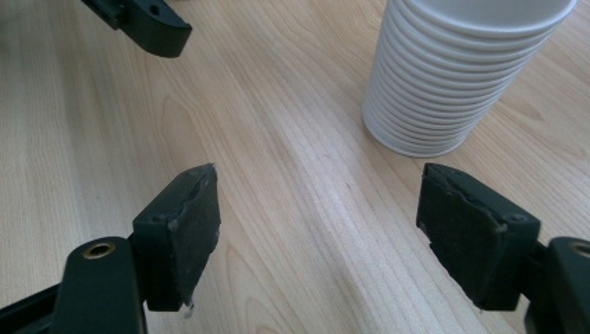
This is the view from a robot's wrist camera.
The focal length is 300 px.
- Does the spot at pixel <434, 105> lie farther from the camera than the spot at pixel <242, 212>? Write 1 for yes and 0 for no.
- 0
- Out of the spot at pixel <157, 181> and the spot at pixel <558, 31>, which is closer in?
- the spot at pixel <157, 181>
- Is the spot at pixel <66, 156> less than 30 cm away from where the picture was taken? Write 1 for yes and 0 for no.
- 1
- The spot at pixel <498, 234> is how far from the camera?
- about 6.7 cm
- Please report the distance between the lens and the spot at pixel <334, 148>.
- about 20.2 cm
